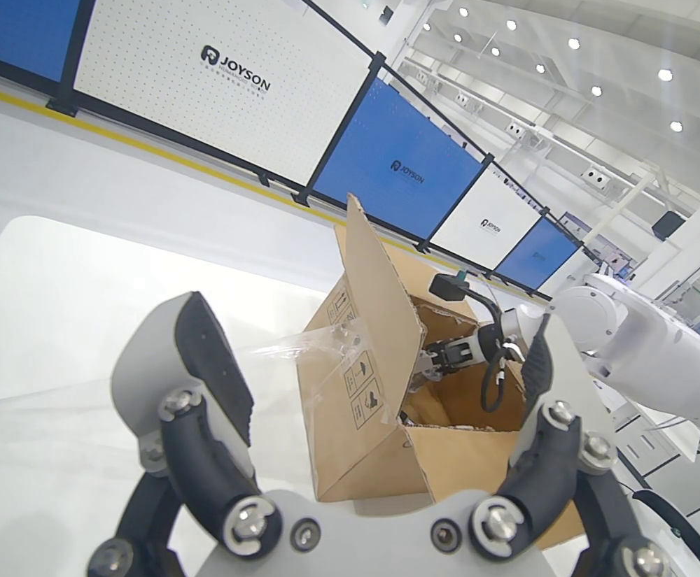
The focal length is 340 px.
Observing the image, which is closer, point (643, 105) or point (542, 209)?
point (542, 209)

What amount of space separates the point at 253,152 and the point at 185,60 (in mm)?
610

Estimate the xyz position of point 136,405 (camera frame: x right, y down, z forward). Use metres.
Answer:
(-0.053, 0.029, 0.084)

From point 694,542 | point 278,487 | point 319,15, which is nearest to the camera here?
point 278,487

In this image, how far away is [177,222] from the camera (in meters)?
1.673

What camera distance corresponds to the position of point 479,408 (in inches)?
20.58

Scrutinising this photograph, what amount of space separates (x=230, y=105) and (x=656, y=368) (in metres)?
2.364

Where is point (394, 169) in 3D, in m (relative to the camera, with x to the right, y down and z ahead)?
(0.364, -0.969, 2.727)

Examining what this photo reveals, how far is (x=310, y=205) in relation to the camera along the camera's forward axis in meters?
2.690

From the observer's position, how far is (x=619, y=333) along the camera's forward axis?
1.103ft

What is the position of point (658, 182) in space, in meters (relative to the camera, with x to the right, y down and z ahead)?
(5.108, -1.793, 5.020)

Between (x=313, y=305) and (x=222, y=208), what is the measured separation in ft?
5.138

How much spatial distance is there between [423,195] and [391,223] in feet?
1.225

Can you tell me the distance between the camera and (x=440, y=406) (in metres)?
0.588

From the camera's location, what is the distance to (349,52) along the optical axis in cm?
206.3

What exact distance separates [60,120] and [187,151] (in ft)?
2.125

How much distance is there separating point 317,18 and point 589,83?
6.025 meters

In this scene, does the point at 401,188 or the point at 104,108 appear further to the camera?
the point at 401,188

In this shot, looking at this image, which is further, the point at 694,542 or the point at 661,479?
the point at 661,479

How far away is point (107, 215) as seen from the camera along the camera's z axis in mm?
1453

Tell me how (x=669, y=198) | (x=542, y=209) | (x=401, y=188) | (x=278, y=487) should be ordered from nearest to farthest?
(x=278, y=487) < (x=401, y=188) < (x=542, y=209) < (x=669, y=198)

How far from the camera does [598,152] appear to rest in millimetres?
5740

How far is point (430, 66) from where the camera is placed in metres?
6.597
